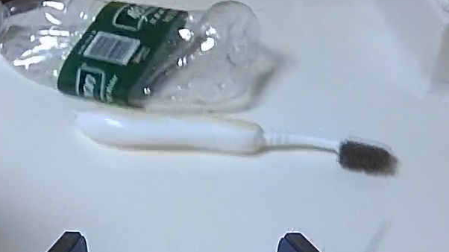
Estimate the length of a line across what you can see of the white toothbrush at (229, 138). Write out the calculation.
Physical size ~ 17.7 cm
Edges: (76, 123), (393, 155)
Apparent size = sqrt((393 - 76)**2 + (155 - 123)**2) = 319 px
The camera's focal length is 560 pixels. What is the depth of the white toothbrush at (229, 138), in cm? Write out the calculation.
Depth = focal length * physical size / apparent size = 560 * 17.7 / 319 = 31.1 cm
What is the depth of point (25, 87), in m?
0.364
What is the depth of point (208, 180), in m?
0.284
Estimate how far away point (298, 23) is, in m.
0.419
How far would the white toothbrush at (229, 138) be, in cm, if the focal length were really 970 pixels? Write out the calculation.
Depth = focal length * physical size / apparent size = 970 * 17.7 / 319 = 53.8 cm
